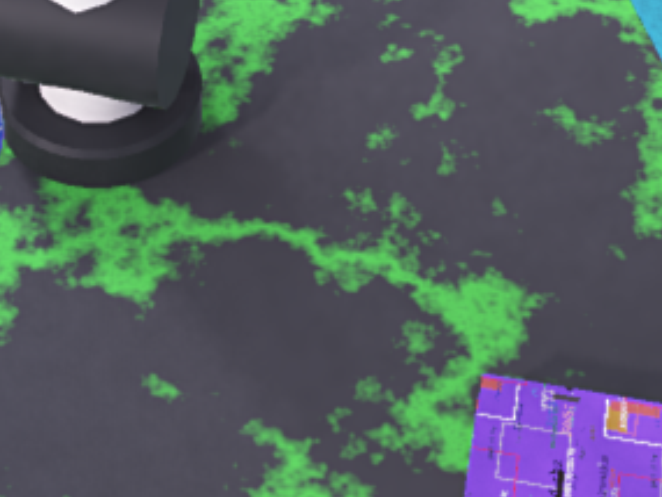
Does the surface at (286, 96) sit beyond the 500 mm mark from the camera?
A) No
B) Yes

B

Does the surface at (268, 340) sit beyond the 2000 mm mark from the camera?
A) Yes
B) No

B

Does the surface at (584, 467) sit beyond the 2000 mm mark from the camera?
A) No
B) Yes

A

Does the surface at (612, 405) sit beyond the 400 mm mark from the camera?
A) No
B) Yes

B

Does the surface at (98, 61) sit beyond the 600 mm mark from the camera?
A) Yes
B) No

A

